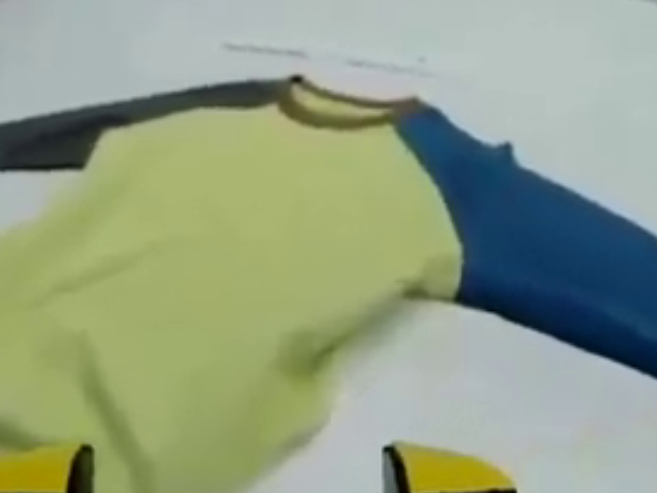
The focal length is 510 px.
Q: Is the spot at (208, 390) more in the foreground than the spot at (489, 303)?
A: yes
Q: The spot at (25, 443) and the spot at (399, 3): which one is nearer to the camera?
A: spot at (25, 443)
Q: Are the camera and the spot at (240, 76) separated by more than 280 mm?
A: yes
Q: What depth does the camera see the spot at (13, 6) at? Measure in millimeters. Leave out the unit.
A: 1135
Q: Tell me the distance from the viewpoint to the spot at (624, 329). Measure in millimeters. Leave out the unit.
A: 243
Q: Work out how far the spot at (240, 76) is from the spot at (624, 329). Measure in millimeters. Leave out the unit.
A: 447
